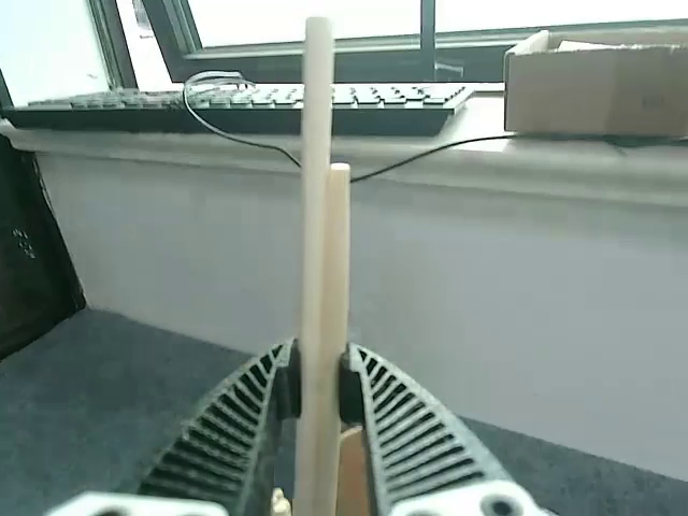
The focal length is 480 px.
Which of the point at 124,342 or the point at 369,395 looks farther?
the point at 124,342

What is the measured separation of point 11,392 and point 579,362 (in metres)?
0.60

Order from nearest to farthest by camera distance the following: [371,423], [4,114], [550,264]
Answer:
[371,423] → [550,264] → [4,114]

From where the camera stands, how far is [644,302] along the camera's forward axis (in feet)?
1.13

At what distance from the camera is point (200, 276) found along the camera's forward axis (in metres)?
0.55

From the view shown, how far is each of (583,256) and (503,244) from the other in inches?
2.16

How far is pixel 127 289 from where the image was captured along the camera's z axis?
0.63m

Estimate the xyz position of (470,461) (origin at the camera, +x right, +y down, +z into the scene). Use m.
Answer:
(0.020, 0.035, 0.084)

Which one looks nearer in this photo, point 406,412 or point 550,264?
point 406,412

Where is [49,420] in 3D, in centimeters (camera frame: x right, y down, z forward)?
(-32.2, 17.0, 50.8)

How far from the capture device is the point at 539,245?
1.167ft

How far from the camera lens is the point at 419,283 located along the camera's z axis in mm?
417

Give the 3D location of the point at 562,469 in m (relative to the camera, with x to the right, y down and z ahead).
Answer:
(0.174, 0.179, 0.414)

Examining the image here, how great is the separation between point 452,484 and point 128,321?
0.67 m

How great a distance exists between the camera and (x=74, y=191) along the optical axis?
581mm

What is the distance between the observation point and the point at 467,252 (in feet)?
1.26

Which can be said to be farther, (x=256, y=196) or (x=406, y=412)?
(x=256, y=196)

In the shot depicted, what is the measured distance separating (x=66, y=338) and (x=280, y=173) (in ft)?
1.37

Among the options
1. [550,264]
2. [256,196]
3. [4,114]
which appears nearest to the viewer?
[550,264]

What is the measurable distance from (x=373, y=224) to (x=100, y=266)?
411mm

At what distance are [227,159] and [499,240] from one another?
25.8 centimetres

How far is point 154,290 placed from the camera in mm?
603

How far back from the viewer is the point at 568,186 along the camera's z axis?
1.054 feet
